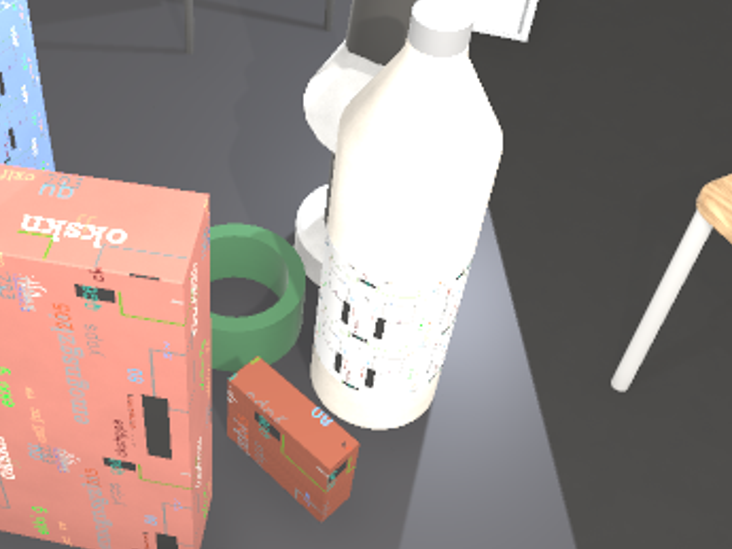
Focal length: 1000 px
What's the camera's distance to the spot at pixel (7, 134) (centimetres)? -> Roughly 70.1 centimeters.
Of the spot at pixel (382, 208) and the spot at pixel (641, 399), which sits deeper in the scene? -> The spot at pixel (641, 399).
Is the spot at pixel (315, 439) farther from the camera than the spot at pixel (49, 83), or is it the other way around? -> The spot at pixel (49, 83).
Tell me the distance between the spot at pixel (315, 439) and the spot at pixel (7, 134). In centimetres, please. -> Roughly 31.8 centimeters.
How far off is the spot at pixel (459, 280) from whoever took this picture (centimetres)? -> Roughly 60.9 centimeters.
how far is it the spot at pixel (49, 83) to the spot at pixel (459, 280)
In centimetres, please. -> Roughly 48.8 centimeters.
